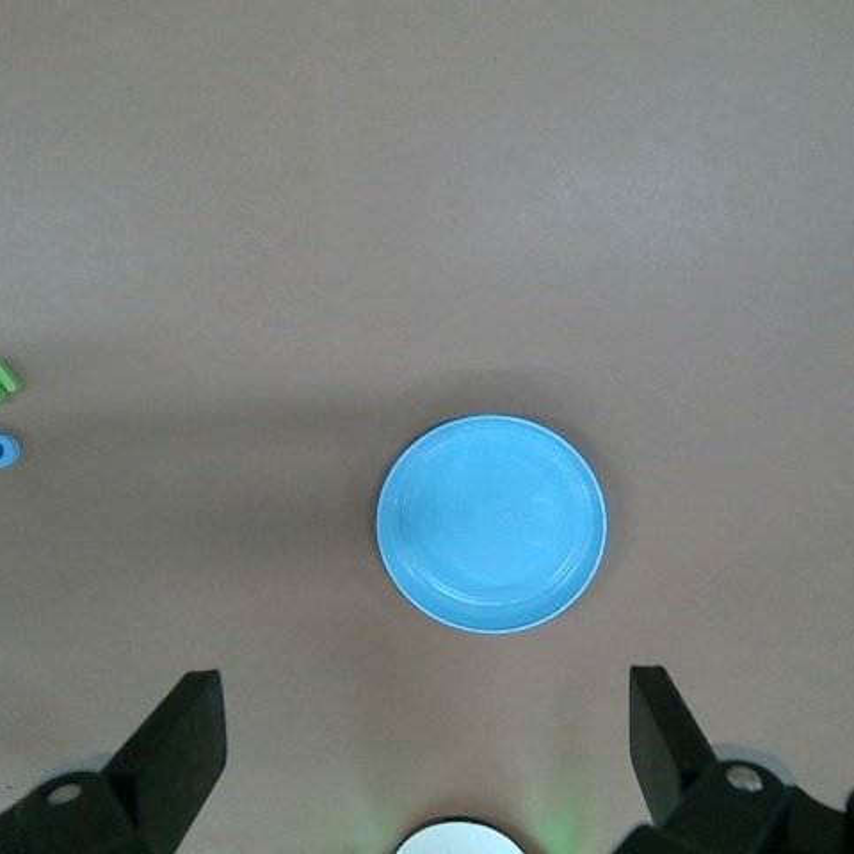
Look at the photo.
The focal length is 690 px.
The blue plate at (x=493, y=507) — left of the gripper or not? Return a boolean.

False

What depth does the camera see the blue plate at? A rough figure will do. Use a full sentence.

The distance between the lens and the blue plate is 61 centimetres.

